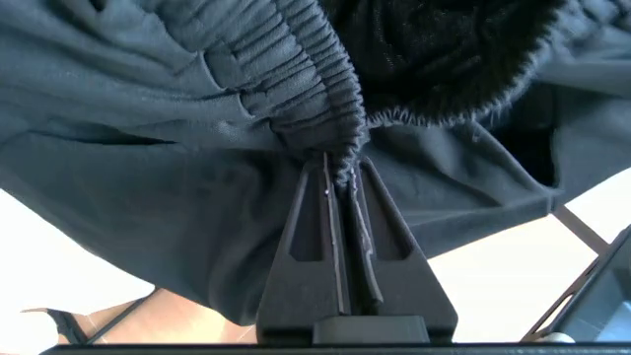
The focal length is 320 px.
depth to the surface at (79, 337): 1.1 meters
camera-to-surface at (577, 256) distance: 1.4 meters
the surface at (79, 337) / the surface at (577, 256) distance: 2.0 meters
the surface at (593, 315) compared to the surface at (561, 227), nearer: The surface at (593, 315)
